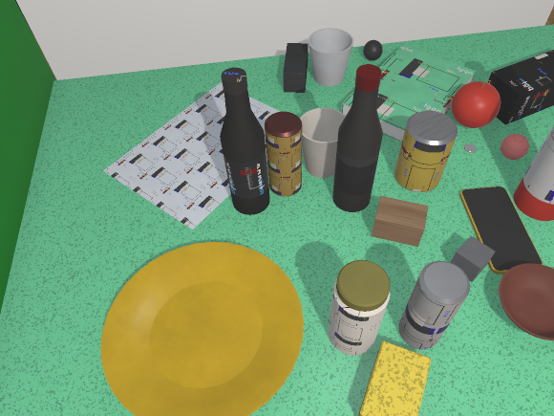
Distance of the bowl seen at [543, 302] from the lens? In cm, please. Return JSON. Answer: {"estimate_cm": 58.0}
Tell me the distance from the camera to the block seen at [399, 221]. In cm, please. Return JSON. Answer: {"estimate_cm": 62.4}
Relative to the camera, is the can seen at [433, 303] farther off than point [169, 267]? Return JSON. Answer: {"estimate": false}
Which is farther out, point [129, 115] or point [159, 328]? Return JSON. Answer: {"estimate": "point [129, 115]"}
